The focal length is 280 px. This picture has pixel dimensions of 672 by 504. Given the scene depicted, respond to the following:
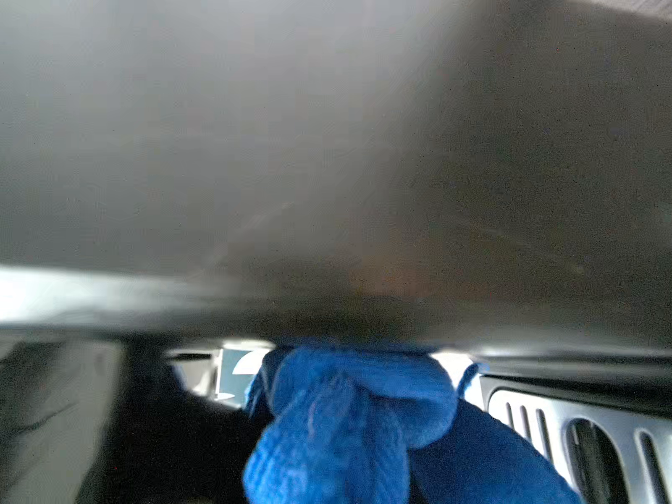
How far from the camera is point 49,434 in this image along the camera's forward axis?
70 mm

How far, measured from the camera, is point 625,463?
85mm

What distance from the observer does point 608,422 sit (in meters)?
0.089

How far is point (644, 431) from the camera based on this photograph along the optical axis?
0.264 feet

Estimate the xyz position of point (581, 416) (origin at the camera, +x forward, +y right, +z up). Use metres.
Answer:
(0.098, 0.089, -0.056)

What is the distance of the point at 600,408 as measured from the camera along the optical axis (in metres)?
0.092

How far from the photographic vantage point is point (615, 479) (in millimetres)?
88

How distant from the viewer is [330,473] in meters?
0.054

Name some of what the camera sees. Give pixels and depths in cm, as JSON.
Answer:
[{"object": "tray grille", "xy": [657, 440], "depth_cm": 7.7}]

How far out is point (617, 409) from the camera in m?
0.088
